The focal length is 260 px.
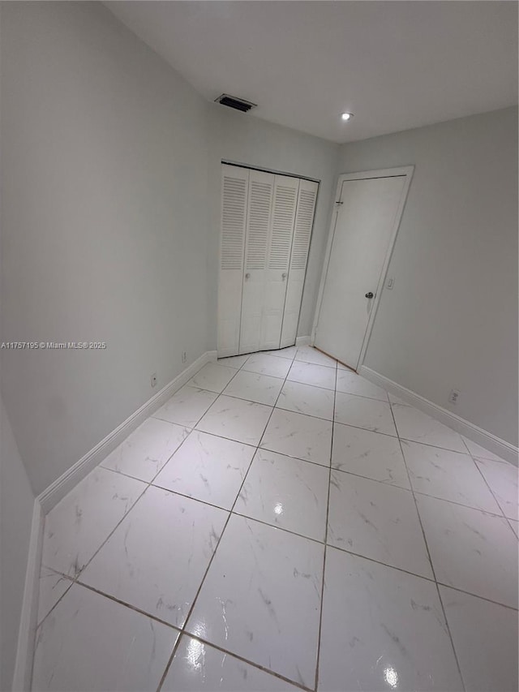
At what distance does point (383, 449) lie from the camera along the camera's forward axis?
1986 mm

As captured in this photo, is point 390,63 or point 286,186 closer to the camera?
point 390,63

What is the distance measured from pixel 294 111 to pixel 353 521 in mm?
3001

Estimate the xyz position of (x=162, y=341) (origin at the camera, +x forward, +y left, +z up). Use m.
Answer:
(2.19, 0.82, 0.04)

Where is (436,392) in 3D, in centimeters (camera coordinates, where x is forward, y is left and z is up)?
(236, -161, -42)

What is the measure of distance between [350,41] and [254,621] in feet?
8.95

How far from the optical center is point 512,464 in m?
1.94

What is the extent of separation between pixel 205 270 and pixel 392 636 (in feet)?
8.97

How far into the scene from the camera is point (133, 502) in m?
1.48

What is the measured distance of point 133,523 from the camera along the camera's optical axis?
1.38 m

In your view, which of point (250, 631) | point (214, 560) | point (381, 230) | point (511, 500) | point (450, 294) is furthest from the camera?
point (381, 230)

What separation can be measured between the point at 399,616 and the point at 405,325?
2.12 metres

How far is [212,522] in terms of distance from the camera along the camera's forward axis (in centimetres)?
141

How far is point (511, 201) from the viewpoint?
1.78 metres

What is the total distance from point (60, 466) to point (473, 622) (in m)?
2.10

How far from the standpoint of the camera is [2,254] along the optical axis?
3.30 ft

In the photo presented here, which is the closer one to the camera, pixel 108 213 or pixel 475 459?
pixel 108 213

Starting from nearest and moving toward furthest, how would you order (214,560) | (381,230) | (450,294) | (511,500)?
(214,560) < (511,500) < (450,294) < (381,230)

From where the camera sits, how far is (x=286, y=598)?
1.14m

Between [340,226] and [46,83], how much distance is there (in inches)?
105

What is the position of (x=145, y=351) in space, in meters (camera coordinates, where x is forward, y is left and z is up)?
(2.00, 0.88, -0.04)

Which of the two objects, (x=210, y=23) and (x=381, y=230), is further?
(x=381, y=230)

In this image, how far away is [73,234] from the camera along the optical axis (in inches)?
50.6
